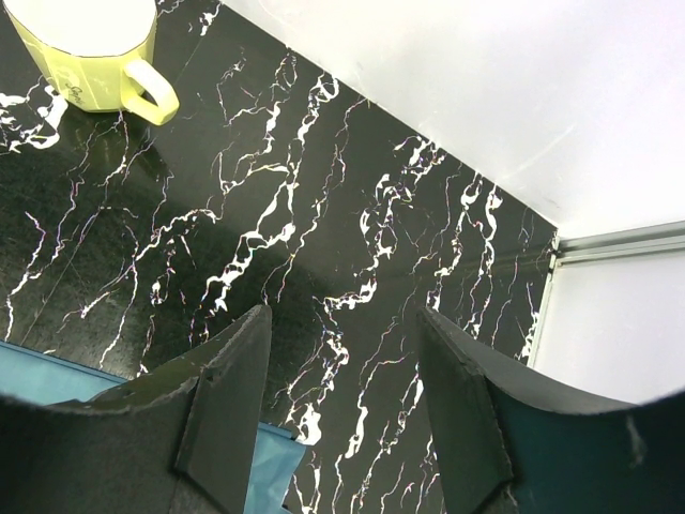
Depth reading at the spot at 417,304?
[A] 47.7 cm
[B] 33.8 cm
[A] 47.7 cm

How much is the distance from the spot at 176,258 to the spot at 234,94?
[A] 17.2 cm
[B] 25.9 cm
[A] 17.2 cm

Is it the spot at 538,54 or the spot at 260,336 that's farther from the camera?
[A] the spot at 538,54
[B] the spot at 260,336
[A] the spot at 538,54

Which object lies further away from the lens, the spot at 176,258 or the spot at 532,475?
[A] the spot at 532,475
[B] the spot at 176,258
[B] the spot at 176,258

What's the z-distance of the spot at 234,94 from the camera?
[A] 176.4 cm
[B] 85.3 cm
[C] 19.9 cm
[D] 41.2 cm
[D] 41.2 cm

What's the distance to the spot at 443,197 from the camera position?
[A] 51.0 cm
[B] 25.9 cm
[A] 51.0 cm

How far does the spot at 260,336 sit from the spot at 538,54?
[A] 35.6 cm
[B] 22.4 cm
[A] 35.6 cm

